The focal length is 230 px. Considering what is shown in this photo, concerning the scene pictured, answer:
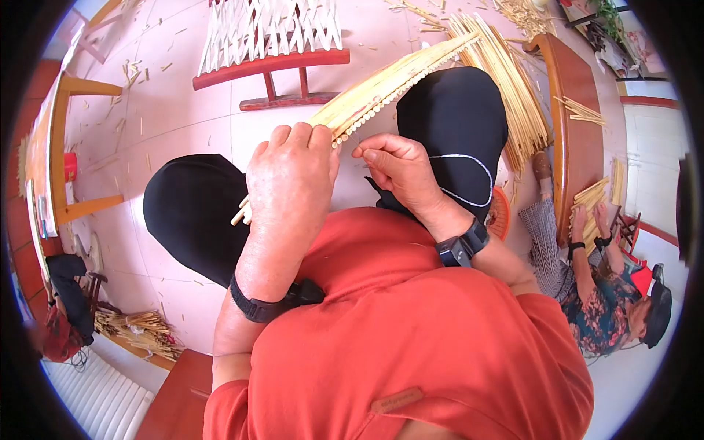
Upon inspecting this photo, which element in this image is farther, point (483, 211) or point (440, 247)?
point (483, 211)

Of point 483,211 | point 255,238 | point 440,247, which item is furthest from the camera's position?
point 483,211

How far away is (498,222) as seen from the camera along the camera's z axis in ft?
2.288

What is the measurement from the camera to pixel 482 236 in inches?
10.42

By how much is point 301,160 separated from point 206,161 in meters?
0.234

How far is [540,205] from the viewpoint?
0.667 metres

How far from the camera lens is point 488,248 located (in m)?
0.265

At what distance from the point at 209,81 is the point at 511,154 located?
93.3 centimetres

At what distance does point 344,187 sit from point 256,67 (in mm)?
437

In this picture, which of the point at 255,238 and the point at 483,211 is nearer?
the point at 255,238

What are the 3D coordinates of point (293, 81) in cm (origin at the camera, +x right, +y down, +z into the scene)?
(-17.9, -39.6, 59.6)

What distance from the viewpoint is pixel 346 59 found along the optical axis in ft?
1.105

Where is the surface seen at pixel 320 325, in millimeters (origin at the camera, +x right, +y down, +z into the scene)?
(-28, 105, 186)

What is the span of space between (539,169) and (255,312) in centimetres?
101.1

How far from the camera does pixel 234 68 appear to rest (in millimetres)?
319

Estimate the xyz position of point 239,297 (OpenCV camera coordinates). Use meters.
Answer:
(-0.118, 0.092, 0.204)

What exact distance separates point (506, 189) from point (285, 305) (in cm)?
85.4

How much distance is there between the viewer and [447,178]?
0.943 ft

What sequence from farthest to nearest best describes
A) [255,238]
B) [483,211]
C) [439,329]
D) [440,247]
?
[483,211] → [440,247] → [255,238] → [439,329]

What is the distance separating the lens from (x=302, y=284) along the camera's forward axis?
24.9 centimetres

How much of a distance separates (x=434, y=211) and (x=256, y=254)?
0.681 ft

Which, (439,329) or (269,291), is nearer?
(439,329)

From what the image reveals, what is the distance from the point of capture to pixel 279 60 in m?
0.324
